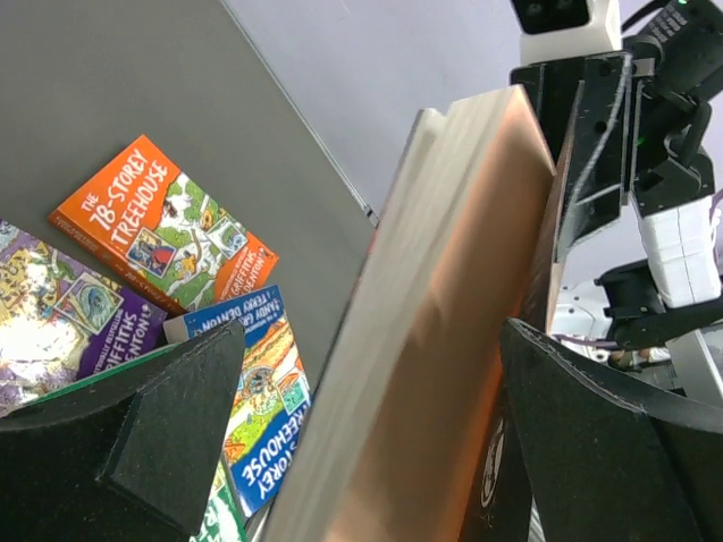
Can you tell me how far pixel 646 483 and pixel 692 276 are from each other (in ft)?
1.661

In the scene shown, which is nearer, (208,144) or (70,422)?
(70,422)

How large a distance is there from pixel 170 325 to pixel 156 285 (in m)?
0.044

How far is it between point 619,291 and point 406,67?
18.82 inches

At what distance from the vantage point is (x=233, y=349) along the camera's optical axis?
14.0cm

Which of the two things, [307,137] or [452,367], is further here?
[307,137]

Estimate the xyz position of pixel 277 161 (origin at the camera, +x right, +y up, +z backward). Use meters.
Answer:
(-0.124, 0.162, -0.657)

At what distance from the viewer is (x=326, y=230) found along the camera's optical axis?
69.6 cm

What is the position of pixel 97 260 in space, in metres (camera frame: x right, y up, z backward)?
(-0.238, 0.010, -0.399)

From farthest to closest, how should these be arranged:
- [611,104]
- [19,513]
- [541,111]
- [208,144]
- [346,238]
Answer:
[346,238], [208,144], [541,111], [611,104], [19,513]

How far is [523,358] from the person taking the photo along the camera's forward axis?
0.401 feet

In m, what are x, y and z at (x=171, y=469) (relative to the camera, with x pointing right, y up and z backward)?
(-0.043, -0.045, -0.099)

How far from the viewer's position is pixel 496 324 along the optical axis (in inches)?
7.58

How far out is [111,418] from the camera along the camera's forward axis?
7.8 cm

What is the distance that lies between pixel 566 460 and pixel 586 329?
52.4 cm

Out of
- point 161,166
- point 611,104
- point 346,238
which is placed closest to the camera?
point 611,104

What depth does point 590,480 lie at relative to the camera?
0.275ft

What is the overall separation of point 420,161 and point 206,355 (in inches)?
4.49

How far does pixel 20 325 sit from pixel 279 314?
235 mm

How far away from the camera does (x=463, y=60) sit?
0.702m

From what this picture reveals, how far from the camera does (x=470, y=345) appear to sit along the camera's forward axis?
0.177m

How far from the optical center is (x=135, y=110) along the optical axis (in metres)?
0.487

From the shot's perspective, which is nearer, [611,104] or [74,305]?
[611,104]
